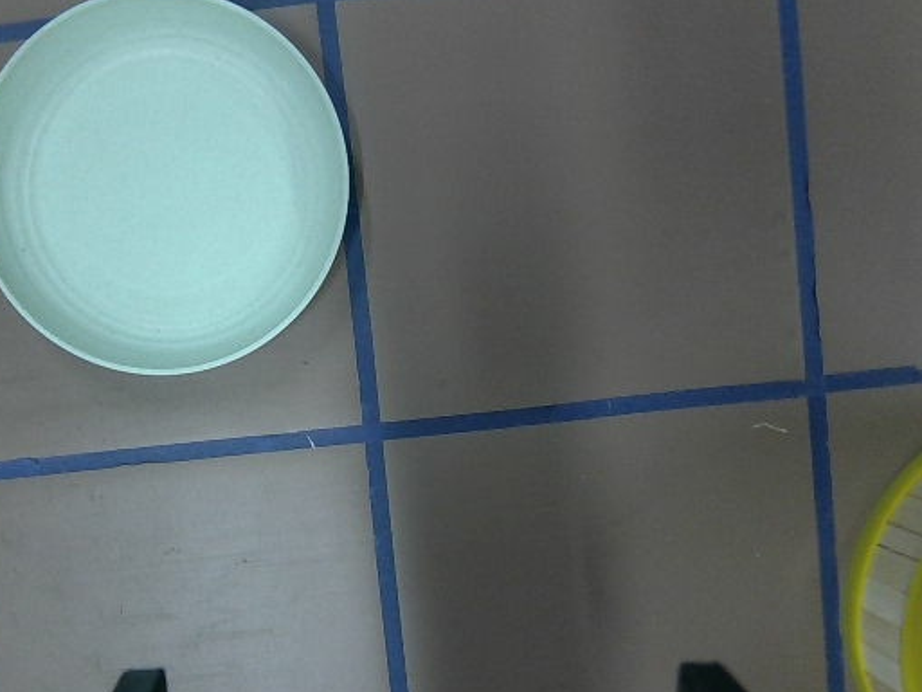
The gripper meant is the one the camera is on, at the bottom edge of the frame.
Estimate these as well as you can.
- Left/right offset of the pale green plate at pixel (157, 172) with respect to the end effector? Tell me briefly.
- Close to 0.119 m to the left.
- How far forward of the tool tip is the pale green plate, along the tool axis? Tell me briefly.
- Estimated 0.309 m.
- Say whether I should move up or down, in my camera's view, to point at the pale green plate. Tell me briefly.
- In the picture, up.
